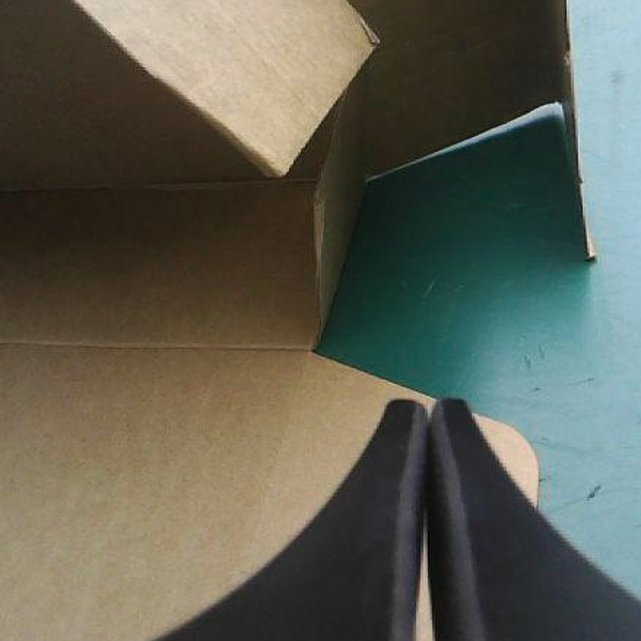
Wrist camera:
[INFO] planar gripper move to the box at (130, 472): 11.5 centimeters to the left and 10.6 centimeters down
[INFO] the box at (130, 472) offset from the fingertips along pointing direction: 13.5 centimeters
